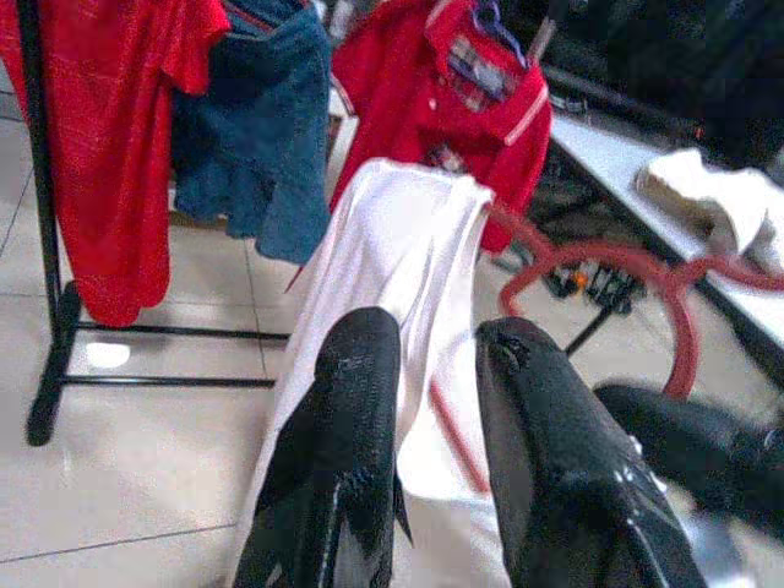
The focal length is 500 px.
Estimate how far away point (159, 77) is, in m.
0.56
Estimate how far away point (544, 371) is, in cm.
7.4
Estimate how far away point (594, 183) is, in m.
0.73
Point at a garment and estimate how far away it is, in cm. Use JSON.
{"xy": [396, 79], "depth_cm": 79.2}
